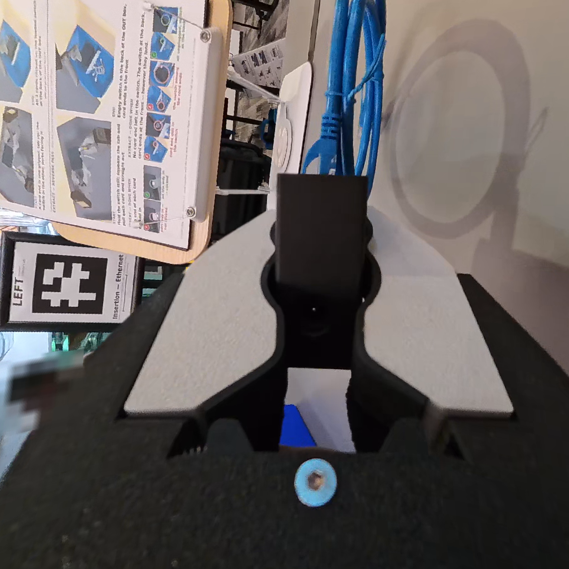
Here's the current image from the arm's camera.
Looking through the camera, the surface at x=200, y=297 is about 90 millimetres away.
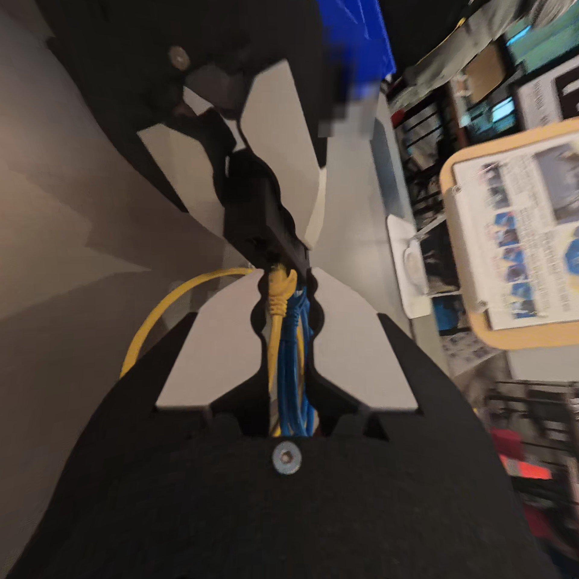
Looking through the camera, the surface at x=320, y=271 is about 121 millimetres away.
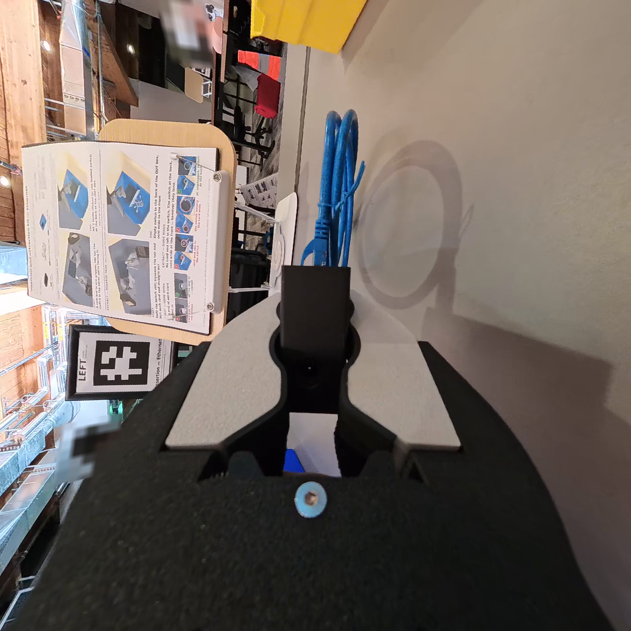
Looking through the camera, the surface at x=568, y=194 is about 108 millimetres away.
